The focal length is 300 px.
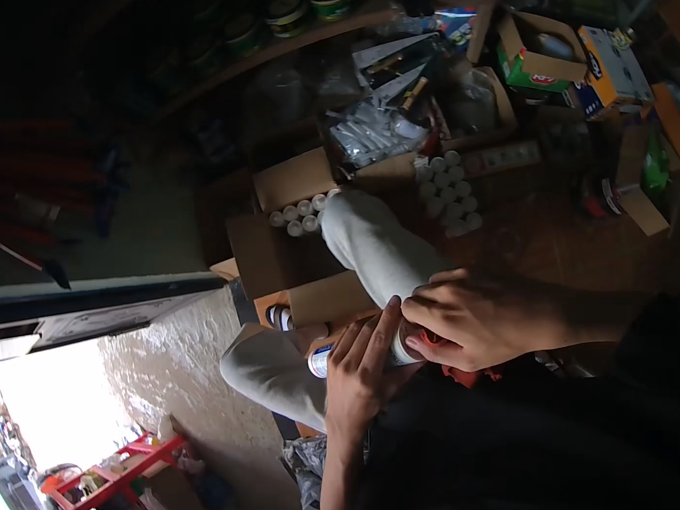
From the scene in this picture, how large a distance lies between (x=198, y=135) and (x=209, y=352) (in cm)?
92.7

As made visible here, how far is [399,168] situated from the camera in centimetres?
84.1

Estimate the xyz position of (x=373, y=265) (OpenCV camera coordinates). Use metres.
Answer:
(0.062, 0.019, 0.551)

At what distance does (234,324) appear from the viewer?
1.208 m

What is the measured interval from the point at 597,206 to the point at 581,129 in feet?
0.953

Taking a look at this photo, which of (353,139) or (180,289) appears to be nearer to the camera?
(353,139)

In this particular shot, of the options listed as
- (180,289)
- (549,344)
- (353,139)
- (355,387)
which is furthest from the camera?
(180,289)

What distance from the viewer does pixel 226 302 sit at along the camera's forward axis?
1.212m

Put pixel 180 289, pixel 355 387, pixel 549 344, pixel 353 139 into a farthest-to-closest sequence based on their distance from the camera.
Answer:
pixel 180 289, pixel 353 139, pixel 355 387, pixel 549 344

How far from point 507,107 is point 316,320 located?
0.884 m

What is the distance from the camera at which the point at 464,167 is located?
855 millimetres

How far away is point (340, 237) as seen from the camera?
0.594 meters

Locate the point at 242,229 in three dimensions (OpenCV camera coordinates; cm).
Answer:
(-28.1, -7.2, 82.6)

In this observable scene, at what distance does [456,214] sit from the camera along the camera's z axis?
2.675ft

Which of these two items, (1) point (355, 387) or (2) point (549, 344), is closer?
(2) point (549, 344)

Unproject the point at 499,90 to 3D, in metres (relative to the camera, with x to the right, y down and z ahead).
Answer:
(0.497, -0.537, 0.761)

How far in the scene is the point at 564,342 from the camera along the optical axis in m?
0.186

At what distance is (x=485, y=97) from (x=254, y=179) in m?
0.799

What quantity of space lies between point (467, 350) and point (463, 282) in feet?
0.184

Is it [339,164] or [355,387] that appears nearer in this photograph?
[355,387]

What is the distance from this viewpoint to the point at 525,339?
19.8 centimetres

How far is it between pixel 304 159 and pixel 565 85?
90.2 cm

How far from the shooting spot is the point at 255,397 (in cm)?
57.3
